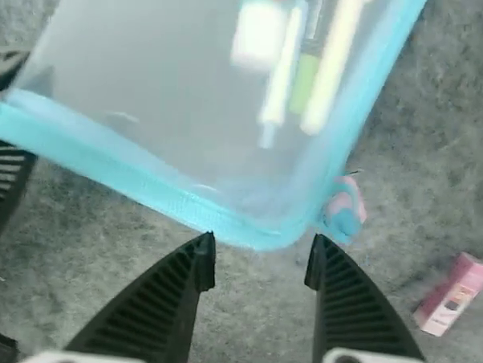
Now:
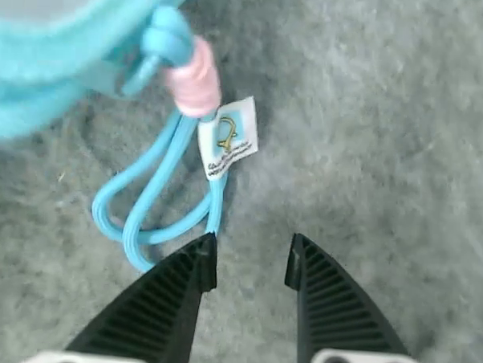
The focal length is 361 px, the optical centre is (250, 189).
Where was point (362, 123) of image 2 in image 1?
[399, 121]
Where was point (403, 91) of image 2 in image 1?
[440, 94]
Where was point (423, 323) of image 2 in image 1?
[420, 266]
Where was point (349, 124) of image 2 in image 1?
[388, 122]
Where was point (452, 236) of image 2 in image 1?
[456, 210]
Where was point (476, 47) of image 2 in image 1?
out of view
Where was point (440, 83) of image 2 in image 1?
[476, 87]
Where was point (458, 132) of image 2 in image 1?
[482, 130]
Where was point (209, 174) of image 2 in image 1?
moved
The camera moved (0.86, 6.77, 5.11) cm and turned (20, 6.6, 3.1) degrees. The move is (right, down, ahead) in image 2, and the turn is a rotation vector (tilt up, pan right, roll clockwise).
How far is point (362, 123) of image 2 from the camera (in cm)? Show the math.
In image 1: (399, 121)
Lens distortion: small
Corrected for the turn = (399, 121) rotated by (-20, -6.6, -3.1) degrees = (351, 242)
Disparity in y = 242 - 123 = 119 px
Pixels from centre = 242 - 189 = 53 px
Depth = (focal length * move down - pixels from centre * move ahead) / disparity = (361 * 6.77 - 53 * 5.11) / 119 = (2443.97 - 270.83) / 119 = 2173.14 / 119 = 18.3 cm
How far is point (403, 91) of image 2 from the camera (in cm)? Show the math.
In image 1: (440, 94)
Lens distortion: small
Corrected for the turn = (440, 94) rotated by (-20, -6.6, -3.1) degrees = (383, 216)
Disparity in y = 216 - 91 = 125 px
Pixels from centre = 216 - 189 = 27 px
Depth = (focal length * move down - pixels from centre * move ahead) / disparity = (361 * 6.77 - 27 * 5.11) / 125 = (2443.97 - 137.97) / 125 = 2306 / 125 = 18.4 cm
